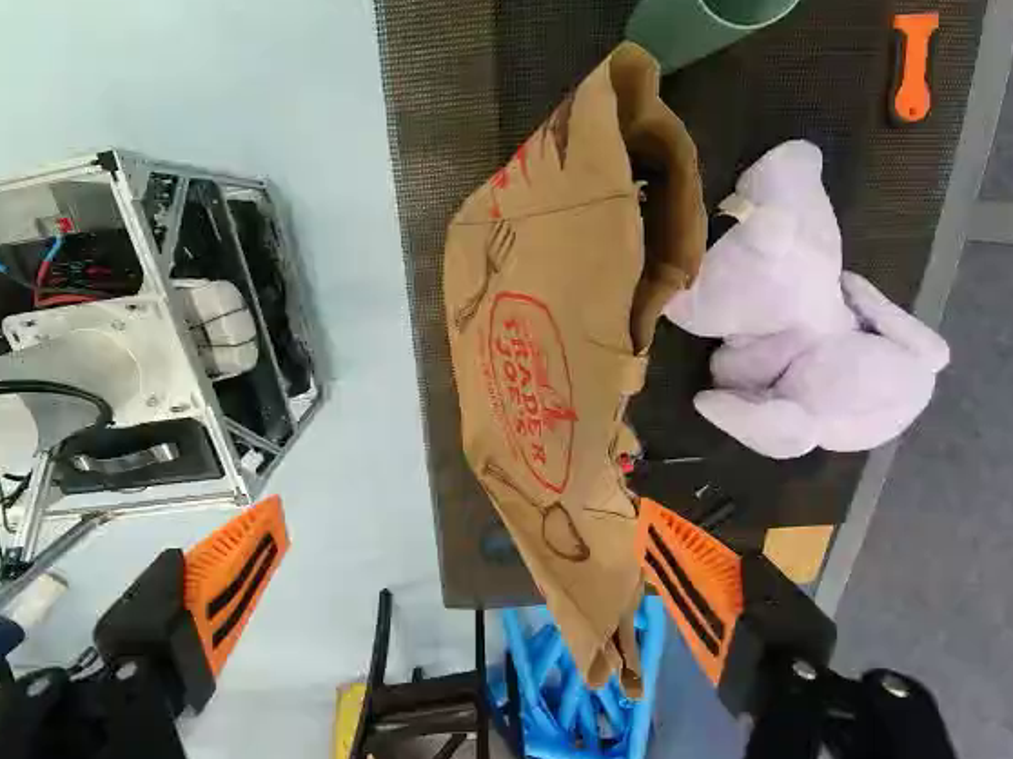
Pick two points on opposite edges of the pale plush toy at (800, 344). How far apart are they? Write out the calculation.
True size ≈ 23.6 cm
Edge pixels: (728, 233), (868, 447)
Apparent size = sqrt((868 - 728)^2 + (447 - 233)^2) = 256 px
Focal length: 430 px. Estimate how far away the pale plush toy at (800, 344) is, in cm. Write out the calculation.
Depth = focal length * true size / apparent size = 430 * 23.6 / 256 = 39.6 cm
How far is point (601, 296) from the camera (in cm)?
23.6
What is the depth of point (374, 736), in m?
1.138
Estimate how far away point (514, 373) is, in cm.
42.0
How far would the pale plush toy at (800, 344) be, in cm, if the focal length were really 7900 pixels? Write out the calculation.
Depth = focal length * true size / apparent size = 7900 * 23.6 / 256 = 728.3 cm
